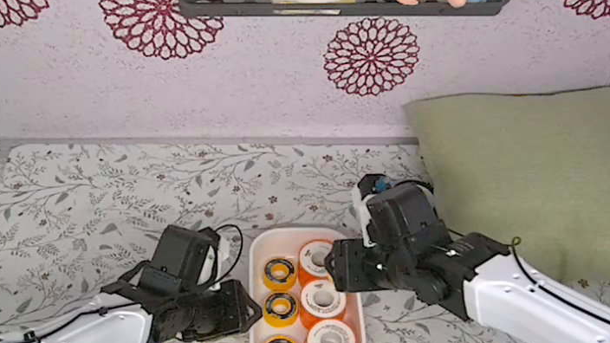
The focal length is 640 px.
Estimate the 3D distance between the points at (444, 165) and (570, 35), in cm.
33.2
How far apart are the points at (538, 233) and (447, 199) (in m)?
0.15
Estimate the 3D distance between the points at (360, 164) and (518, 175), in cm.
28.9
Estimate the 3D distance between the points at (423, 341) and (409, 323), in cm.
3.5
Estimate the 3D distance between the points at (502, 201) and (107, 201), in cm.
66.7
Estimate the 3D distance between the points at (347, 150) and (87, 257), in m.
0.52
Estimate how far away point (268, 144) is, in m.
1.25
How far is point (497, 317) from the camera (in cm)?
60.4
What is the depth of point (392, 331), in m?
0.99
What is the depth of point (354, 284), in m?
0.80
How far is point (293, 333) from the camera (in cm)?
97.7
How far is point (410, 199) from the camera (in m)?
0.69
